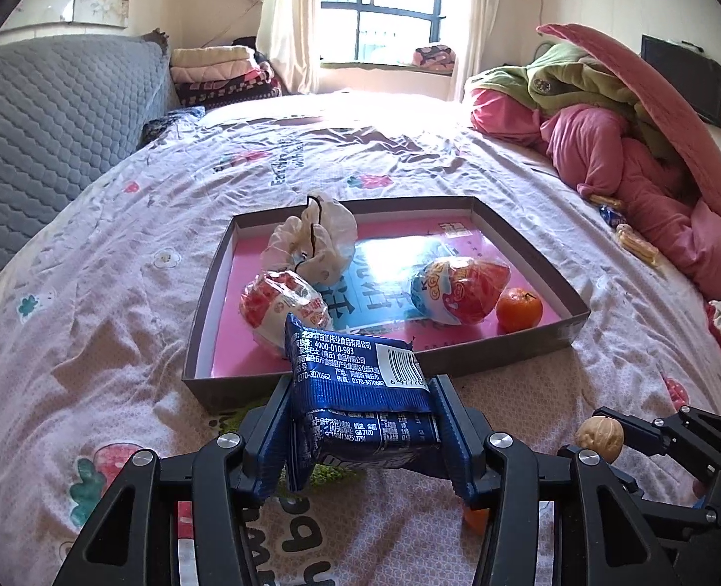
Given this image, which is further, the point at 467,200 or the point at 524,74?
the point at 524,74

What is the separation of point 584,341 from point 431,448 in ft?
0.723

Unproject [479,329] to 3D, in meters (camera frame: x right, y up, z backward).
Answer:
(0.093, -0.028, -0.226)

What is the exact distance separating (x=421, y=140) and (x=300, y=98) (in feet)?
3.227

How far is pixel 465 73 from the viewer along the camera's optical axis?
2.227m

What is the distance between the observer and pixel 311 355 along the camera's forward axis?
0.338 ft

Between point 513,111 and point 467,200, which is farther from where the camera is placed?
point 513,111

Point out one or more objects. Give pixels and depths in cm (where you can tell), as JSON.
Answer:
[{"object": "white scrunchie", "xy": [313, 244], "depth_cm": 24.2}, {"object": "dark box", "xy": [537, 259], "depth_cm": 26.4}, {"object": "blue snack packet", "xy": [353, 374], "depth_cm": 10.3}, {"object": "grey quilted headboard", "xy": [49, 135]}]

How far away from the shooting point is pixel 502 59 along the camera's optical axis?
87.52 inches

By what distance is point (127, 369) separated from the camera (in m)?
0.197

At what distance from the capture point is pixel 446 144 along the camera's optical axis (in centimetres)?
62.2

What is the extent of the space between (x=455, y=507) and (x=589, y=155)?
28.94 inches

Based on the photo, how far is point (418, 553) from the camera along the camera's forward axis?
116 mm

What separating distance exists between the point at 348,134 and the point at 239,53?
1.358 m

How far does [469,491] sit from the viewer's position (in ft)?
0.196

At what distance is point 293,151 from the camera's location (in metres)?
0.549

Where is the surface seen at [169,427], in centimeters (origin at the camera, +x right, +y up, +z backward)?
(-12.8, -8.8, -16.2)

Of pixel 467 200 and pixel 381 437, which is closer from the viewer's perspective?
pixel 381 437
